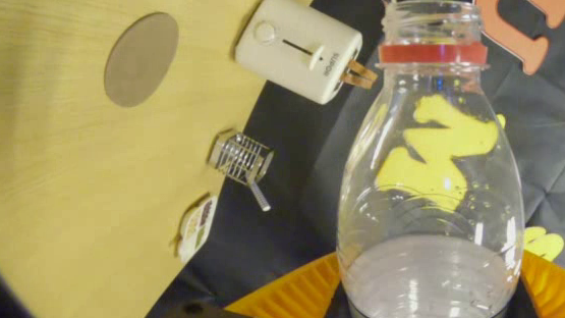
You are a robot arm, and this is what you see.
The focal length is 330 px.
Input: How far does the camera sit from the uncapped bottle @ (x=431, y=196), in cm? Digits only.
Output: 8.1
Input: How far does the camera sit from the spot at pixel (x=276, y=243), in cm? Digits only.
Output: 97.6
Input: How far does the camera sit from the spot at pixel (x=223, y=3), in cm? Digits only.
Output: 35.4
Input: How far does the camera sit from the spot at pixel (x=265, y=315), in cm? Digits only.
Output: 9.9
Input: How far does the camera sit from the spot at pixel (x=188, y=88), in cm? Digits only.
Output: 41.8
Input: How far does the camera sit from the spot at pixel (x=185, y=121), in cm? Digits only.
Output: 46.7
